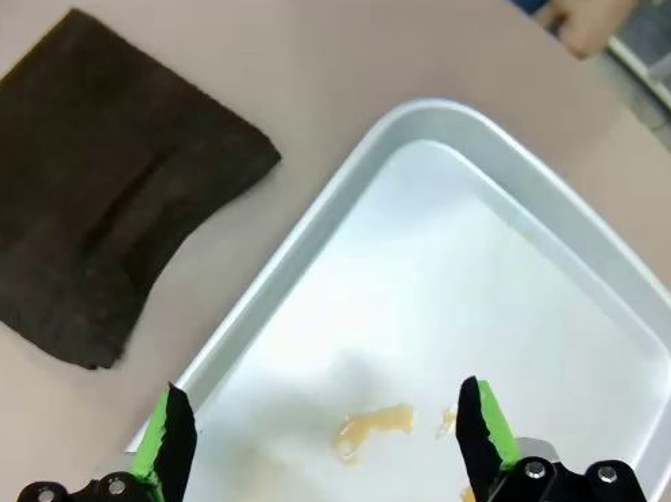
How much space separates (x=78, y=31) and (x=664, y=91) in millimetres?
1576

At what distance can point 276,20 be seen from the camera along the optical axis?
0.277 meters

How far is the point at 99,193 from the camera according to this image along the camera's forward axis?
0.230 m

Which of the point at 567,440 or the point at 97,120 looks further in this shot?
the point at 567,440

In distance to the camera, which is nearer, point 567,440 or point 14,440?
point 14,440

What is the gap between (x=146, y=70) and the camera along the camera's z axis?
0.249m

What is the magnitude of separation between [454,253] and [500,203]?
0.044m

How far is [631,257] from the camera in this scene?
0.276 m

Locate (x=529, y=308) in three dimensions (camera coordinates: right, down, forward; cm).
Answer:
(11.5, 3.4, 27.6)

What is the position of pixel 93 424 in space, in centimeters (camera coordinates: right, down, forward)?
(-12.2, 8.9, 22.1)

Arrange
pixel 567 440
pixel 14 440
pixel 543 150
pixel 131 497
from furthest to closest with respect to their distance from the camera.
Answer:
pixel 543 150 > pixel 567 440 > pixel 14 440 > pixel 131 497

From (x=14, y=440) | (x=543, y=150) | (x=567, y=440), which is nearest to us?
(x=14, y=440)

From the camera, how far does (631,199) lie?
0.308 meters

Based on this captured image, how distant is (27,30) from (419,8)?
0.255m

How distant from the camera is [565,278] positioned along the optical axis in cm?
28.3

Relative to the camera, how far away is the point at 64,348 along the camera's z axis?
0.214 meters

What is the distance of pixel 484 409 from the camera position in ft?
0.374

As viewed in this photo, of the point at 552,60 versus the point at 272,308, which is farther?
the point at 552,60

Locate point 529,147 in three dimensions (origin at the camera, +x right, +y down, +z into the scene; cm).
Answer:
(12.5, -6.6, 29.6)

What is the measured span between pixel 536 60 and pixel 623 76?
1269 mm

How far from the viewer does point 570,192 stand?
0.889ft

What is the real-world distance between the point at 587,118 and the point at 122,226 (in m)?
0.308

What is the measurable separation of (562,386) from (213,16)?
1.010ft
